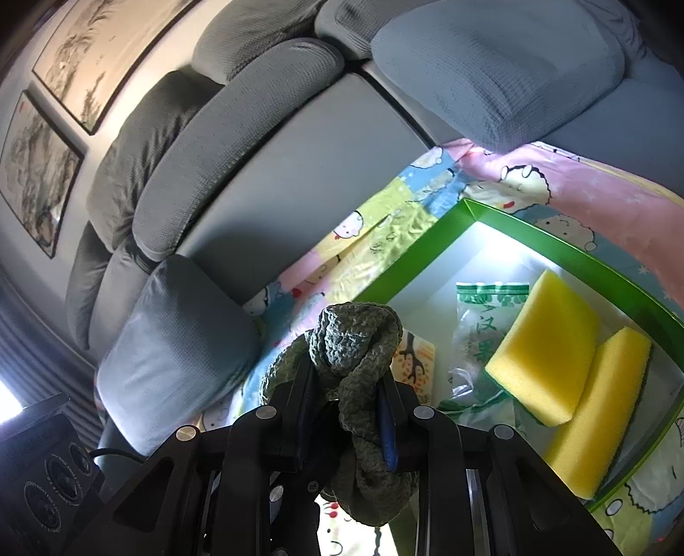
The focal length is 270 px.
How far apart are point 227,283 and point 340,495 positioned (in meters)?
0.67

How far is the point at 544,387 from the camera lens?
0.11m

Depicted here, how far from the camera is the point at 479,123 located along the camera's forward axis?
0.35m

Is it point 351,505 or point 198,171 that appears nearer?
point 351,505

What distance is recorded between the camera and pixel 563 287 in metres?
0.14

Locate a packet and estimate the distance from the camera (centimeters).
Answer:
[484,344], 16.3 centimeters

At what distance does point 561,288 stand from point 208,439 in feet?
0.69

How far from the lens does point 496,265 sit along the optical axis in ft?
0.84

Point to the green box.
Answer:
(576, 257)

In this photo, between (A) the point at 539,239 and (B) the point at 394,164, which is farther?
(B) the point at 394,164

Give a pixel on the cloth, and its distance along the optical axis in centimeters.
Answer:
[358, 340], 9.7 centimeters

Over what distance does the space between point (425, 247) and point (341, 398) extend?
0.22 metres

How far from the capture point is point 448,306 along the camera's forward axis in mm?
273

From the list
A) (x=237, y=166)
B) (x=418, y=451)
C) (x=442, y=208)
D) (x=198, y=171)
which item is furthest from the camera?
(x=237, y=166)

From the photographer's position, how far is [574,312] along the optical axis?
0.13m

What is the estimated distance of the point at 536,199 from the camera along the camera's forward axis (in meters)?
0.29

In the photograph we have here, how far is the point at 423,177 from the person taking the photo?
0.52m

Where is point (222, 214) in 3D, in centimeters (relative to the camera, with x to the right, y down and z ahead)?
(-29.4, -16.1, 60.9)

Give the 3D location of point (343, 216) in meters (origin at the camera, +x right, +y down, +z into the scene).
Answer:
(0.003, -0.139, 0.599)

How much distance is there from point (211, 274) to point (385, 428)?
2.272 ft
